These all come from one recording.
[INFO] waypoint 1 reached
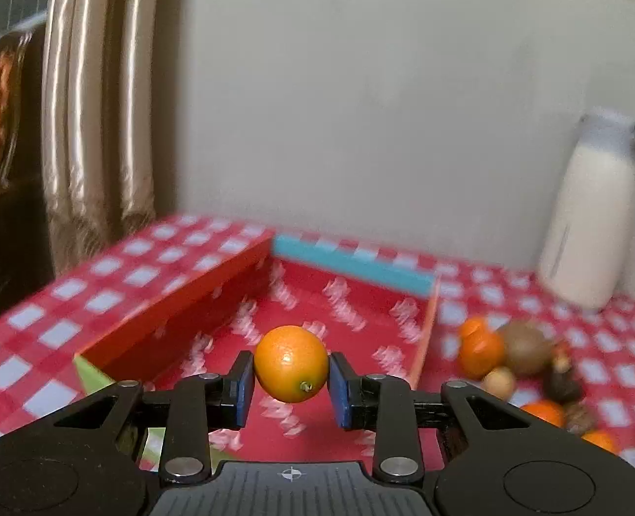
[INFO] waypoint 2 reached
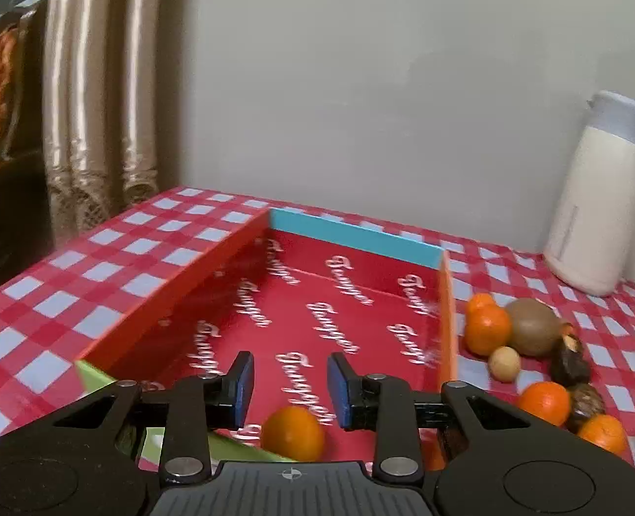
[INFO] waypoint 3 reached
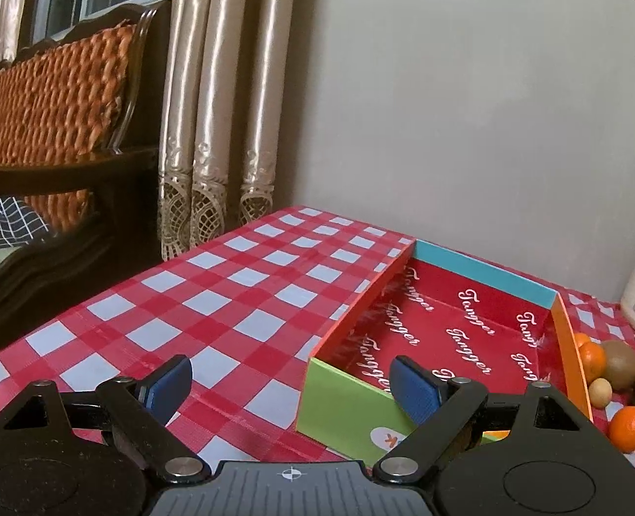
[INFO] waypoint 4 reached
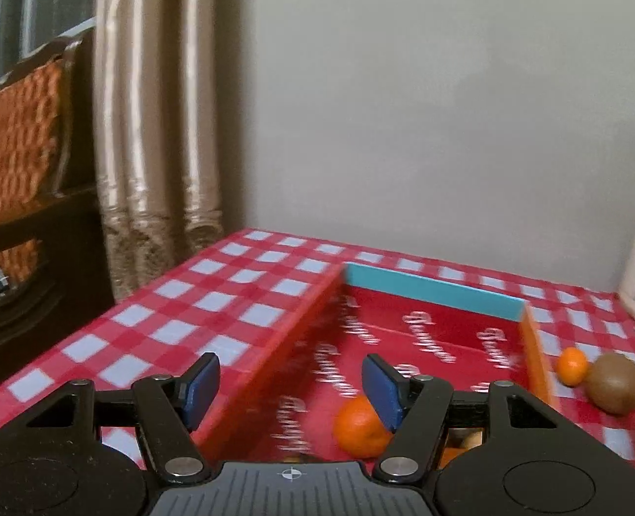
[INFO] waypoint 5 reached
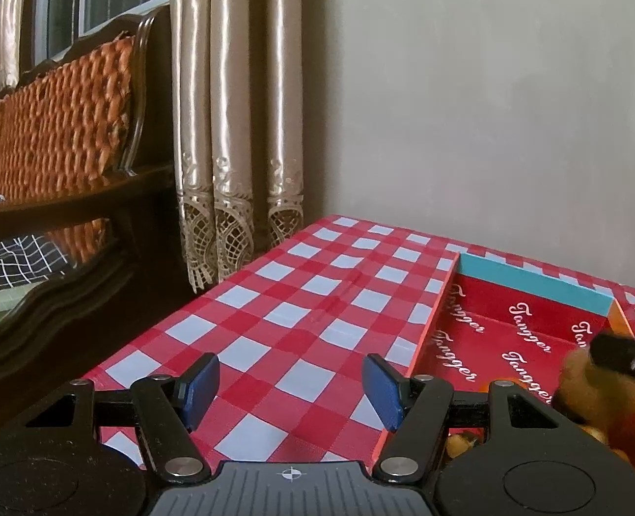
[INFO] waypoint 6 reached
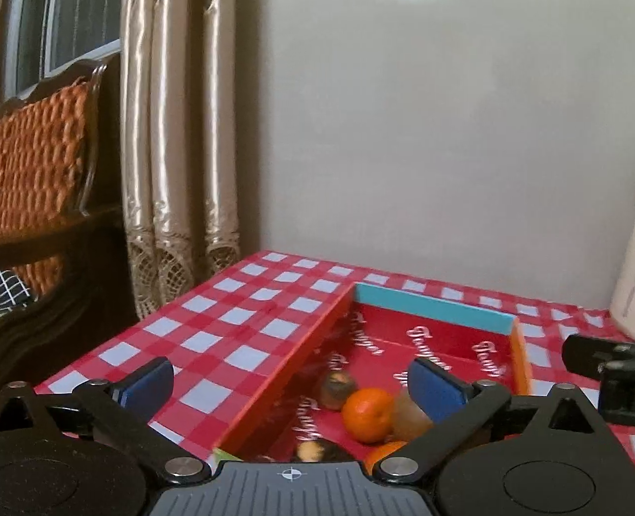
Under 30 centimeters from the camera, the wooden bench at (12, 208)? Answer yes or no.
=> no
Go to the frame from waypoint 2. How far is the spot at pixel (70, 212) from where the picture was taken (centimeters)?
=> approximately 50.8 centimeters
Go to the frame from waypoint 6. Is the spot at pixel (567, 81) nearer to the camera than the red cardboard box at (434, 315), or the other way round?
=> the red cardboard box at (434, 315)
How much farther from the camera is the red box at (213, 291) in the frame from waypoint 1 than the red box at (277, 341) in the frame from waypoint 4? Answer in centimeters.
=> 7.2 centimeters
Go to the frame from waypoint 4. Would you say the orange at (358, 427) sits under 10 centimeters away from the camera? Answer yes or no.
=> no
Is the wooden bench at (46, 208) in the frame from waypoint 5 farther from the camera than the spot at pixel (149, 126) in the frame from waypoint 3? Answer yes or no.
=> no
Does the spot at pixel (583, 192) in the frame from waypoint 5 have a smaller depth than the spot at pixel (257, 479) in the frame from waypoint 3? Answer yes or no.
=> no
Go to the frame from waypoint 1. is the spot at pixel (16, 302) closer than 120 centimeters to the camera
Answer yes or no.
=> yes
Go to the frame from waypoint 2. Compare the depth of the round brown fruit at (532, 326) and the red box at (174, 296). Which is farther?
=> the round brown fruit
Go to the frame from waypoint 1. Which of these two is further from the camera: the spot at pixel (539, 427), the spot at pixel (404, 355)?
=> the spot at pixel (404, 355)
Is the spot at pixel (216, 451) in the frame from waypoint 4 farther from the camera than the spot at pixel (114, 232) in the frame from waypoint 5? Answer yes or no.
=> no
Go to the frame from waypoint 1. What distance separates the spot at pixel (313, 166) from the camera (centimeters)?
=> approximately 56.4 centimeters
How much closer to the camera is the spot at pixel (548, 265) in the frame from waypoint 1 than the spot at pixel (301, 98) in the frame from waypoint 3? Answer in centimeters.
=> 19.2 centimeters
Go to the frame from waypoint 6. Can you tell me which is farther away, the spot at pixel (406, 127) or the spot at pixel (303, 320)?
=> the spot at pixel (406, 127)
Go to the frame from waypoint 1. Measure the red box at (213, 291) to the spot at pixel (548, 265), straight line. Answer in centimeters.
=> approximately 43.2 centimeters
